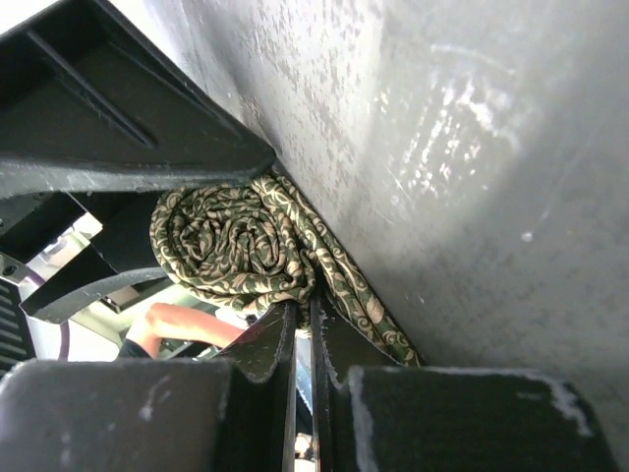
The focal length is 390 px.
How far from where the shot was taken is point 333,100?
0.241 feet

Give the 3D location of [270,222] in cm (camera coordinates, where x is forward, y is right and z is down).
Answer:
(12.8, -1.4, -0.6)

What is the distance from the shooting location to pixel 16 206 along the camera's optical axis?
16.6 centimetres

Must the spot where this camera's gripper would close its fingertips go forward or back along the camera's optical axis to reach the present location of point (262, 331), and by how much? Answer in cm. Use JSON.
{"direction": "back", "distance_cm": 5.4}

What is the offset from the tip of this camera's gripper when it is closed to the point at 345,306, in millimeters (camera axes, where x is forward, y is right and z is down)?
(-43, 12, -2)

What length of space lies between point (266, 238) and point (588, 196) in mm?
98

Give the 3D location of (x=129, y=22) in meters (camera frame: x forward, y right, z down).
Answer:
(0.122, -0.059, -0.069)

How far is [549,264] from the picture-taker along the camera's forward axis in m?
0.045

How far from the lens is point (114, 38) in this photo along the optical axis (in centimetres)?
12.6

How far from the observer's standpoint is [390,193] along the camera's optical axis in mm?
71

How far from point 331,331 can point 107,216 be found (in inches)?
5.58

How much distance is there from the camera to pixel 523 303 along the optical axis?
5.3cm

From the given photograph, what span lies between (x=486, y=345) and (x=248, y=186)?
0.306ft

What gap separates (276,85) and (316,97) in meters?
0.022

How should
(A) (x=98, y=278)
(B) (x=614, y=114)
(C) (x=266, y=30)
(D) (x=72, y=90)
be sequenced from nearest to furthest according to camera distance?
1. (B) (x=614, y=114)
2. (C) (x=266, y=30)
3. (D) (x=72, y=90)
4. (A) (x=98, y=278)

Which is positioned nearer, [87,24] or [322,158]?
[322,158]

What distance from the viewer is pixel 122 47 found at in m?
0.127

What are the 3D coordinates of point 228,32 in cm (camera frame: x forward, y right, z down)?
(10.9, -2.5, -5.9)

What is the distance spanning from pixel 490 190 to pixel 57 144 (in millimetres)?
117

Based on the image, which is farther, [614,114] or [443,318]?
[443,318]

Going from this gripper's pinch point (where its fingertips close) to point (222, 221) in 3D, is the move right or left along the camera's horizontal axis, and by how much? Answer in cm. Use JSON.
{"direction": "left", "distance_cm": 2.7}

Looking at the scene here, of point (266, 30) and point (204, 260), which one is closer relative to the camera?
point (266, 30)

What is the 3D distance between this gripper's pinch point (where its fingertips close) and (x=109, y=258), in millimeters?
94

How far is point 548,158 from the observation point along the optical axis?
0.126 ft

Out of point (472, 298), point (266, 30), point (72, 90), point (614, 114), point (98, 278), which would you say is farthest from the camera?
point (98, 278)

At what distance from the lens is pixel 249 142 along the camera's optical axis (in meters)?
0.116
